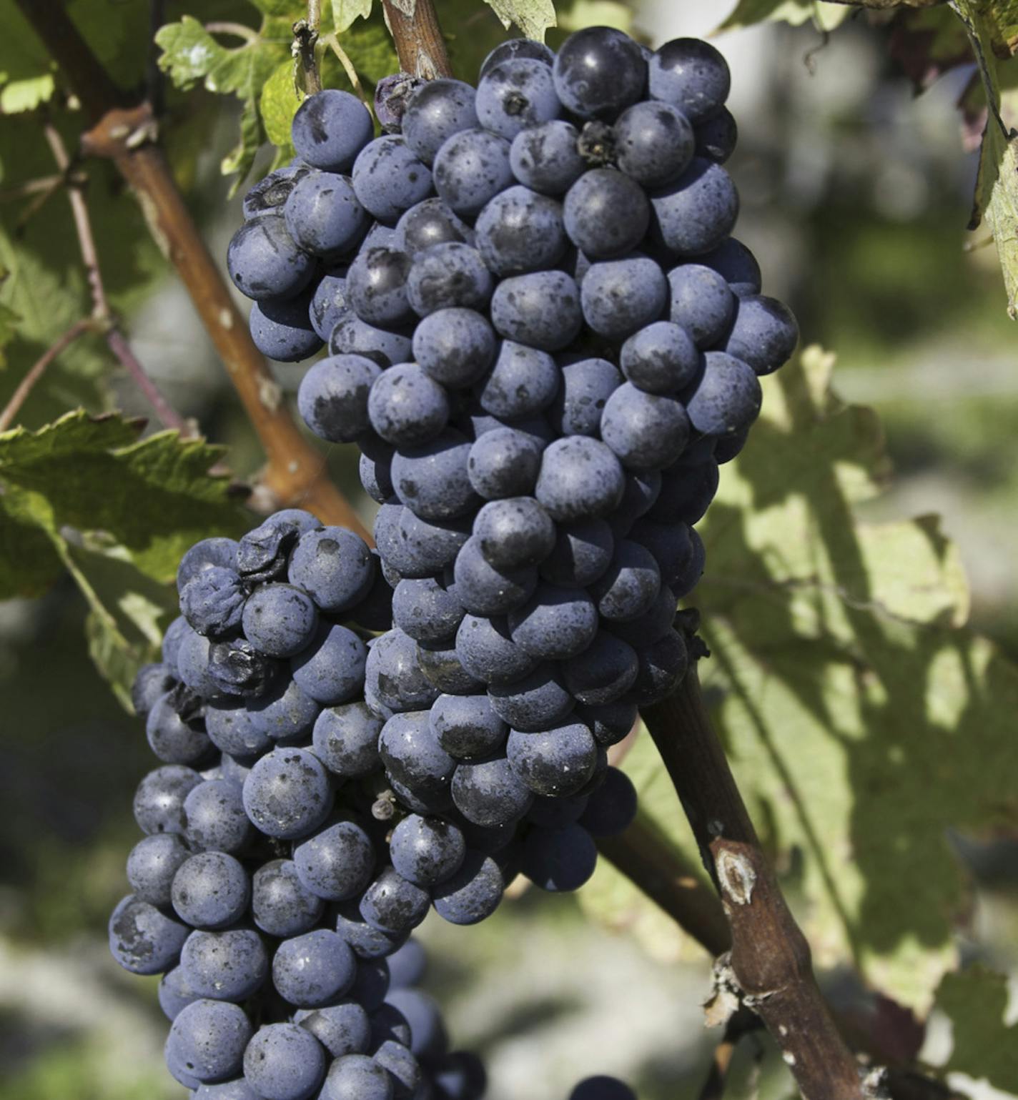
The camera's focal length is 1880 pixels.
What is the longest dimension of the grape bunch seen at (x=526, y=404)? 5.1 in.
